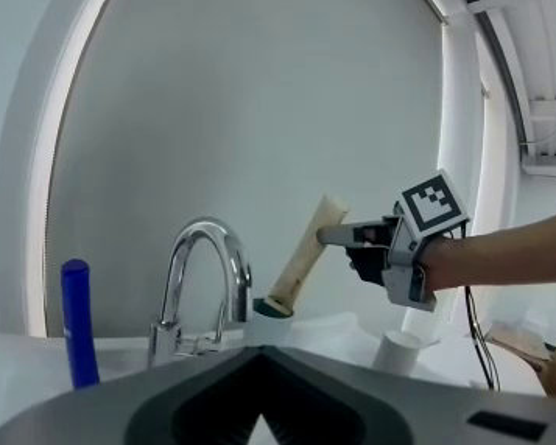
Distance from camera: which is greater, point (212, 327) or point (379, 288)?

point (379, 288)

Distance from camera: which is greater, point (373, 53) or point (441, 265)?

point (373, 53)

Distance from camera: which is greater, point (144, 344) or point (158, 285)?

point (158, 285)

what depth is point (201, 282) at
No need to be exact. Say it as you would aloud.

fifty-one centimetres

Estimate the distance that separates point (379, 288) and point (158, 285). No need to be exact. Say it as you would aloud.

eighty-four centimetres

